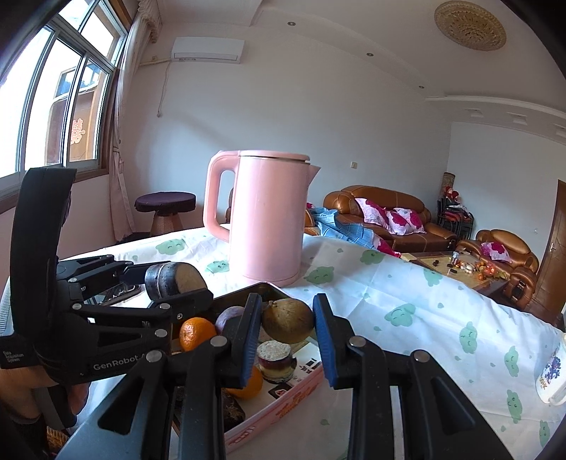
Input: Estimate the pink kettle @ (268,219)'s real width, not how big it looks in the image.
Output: 0.186 m
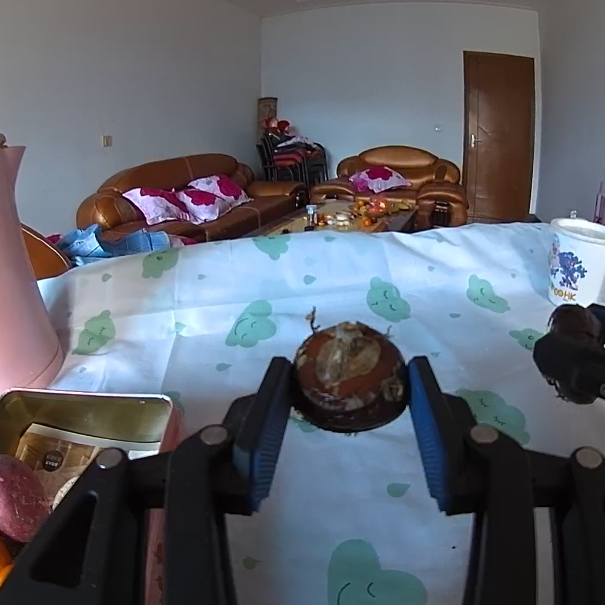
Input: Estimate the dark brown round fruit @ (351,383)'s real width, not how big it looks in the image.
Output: 0.036 m
